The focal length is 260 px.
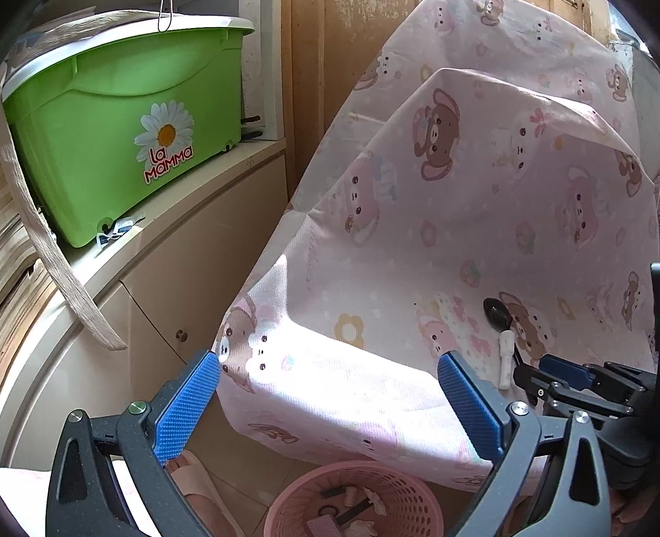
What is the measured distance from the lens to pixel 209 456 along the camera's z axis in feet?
1.398

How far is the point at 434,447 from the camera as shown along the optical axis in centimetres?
13.3

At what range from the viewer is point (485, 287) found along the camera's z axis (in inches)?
9.47

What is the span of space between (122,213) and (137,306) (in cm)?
13.6

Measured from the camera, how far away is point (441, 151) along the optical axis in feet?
0.757

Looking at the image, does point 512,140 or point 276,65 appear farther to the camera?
point 276,65

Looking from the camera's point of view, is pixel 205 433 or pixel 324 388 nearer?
pixel 324 388

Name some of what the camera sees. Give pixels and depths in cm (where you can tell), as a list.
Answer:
- pink basket (355,503)
- spoon (497,314): 20.8 cm
- cream cabinet (168,282): 34.4 cm
- green La Mamma box (126,133): 22.9 cm

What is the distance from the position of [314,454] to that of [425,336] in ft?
0.992

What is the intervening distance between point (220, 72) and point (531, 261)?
1.766 ft

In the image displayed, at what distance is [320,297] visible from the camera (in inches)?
8.81

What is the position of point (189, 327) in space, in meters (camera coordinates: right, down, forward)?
(-0.254, 0.105, 0.412)

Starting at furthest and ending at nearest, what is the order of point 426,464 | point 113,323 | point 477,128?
1. point 113,323
2. point 477,128
3. point 426,464

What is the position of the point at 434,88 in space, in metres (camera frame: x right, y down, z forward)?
(0.106, -0.185, 0.204)

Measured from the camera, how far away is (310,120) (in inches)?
24.58

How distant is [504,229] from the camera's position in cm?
23.5

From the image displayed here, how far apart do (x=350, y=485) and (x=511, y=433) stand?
1.713ft

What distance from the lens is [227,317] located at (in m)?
0.197
